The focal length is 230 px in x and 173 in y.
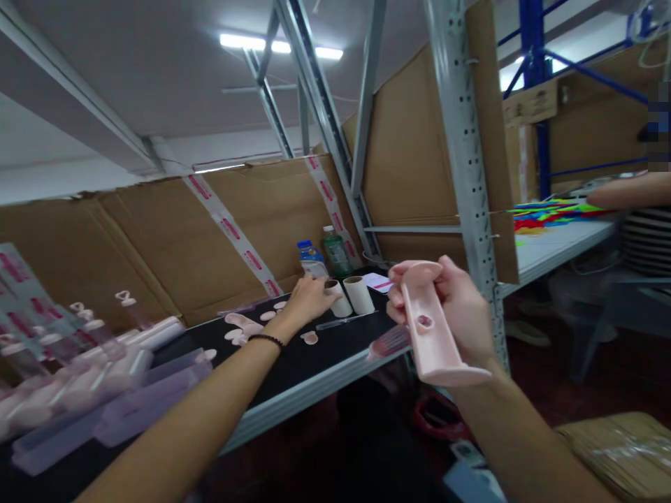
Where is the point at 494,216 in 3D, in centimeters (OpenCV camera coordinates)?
(30.0, -8.8, 45.8)

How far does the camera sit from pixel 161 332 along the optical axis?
519 mm

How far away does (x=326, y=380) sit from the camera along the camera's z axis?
33.2 cm

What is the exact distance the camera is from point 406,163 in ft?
1.869

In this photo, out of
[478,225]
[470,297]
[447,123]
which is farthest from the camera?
[478,225]

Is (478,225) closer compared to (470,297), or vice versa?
(470,297)

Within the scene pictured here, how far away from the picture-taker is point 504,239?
18.09 inches

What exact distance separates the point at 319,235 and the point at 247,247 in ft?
0.755

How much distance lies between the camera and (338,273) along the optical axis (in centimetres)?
72.4

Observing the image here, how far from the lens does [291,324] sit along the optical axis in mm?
325

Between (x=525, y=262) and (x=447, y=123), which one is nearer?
(x=447, y=123)

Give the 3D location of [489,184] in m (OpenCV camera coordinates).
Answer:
(0.275, -0.159, 0.433)

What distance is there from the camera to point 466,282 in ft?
0.675

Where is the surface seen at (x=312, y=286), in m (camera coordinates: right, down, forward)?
(-0.043, 0.082, 0.396)

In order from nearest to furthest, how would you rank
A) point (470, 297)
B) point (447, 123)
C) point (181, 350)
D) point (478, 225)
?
point (470, 297) → point (447, 123) → point (478, 225) → point (181, 350)

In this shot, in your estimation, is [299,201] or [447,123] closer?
[447,123]

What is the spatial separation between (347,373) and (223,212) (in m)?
0.575

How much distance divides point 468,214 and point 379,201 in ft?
1.045

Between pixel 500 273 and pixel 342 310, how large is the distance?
0.341m

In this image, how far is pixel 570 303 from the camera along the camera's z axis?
974 millimetres

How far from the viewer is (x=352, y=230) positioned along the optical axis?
799mm

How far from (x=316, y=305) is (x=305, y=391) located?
0.511 ft

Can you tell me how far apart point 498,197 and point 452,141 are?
154mm
